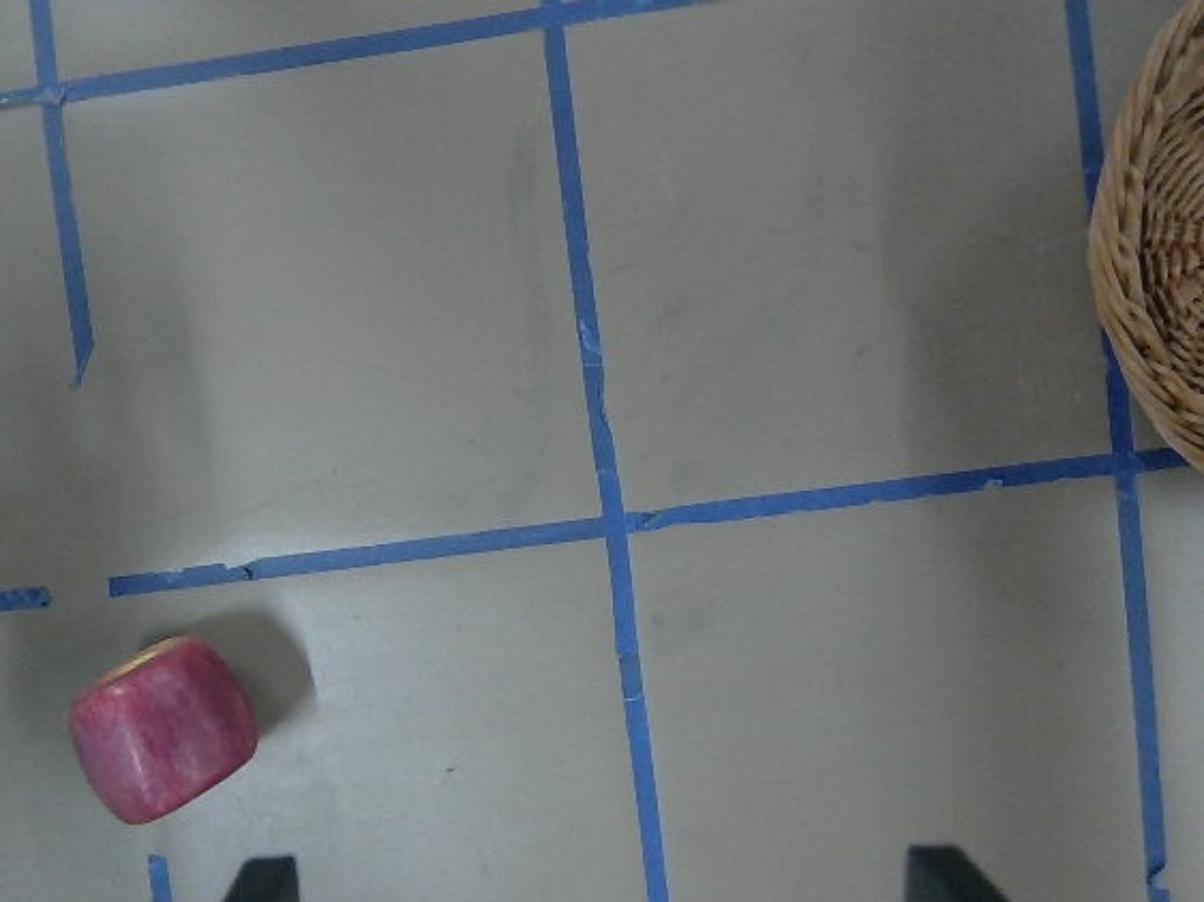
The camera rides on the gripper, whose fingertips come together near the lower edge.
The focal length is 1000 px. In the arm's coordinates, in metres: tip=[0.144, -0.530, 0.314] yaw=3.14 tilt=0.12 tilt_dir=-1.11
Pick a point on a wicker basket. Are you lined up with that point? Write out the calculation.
Wicker basket: pixel (1168, 251)
Where the gripper would land: (587, 632)
Error right in the image ~ 0.264 m
Error up in the image ~ 0.166 m
Image right, in the arm's axes = (cos(yaw), sin(yaw)) = (cos(3.14), sin(3.14)) = (-1.000, 0.002)
Image up, in the arm's axes = (-sin(yaw), cos(yaw)) = (-0.002, -1.000)
Move = error right * image right + error up * image up = 0.264 * (-1.000, 0.002) + 0.166 * (-0.002, -1.000) = (-0.264, -0.165) m
New position = tip + move = (0.144, -0.530) + (-0.264, -0.165) = (-0.120, -0.695) m
Length of the move = sqrt((-0.264)**2 + (-0.165)**2) = 0.311 m
Lined up (within 0.02 m)? 0.311 >= 0.02, so no
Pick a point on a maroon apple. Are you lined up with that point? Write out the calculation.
Maroon apple: pixel (163, 727)
Where the gripper would land: (587, 632)
Error right in the image ~ -0.185 m
Error up in the image ~ -0.031 m
Image right, in the arm's axes = (cos(yaw), sin(yaw)) = (cos(3.14), sin(3.14)) = (-1.000, 0.002)
Image up, in the arm's axes = (-sin(yaw), cos(yaw)) = (-0.002, -1.000)
Move = error right * image right + error up * image up = -0.185 * (-1.000, 0.002) + (-0.031) * (-0.002, -1.000) = (0.185, 0.031) m
New position = tip + move = (0.144, -0.530) + (0.185, 0.031) = (0.329, -0.499) m
Length of the move = sqrt(0.185**2 + 0.031**2) = 0.188 m
Lined up (within 0.02 m)? 0.188 >= 0.02, so no
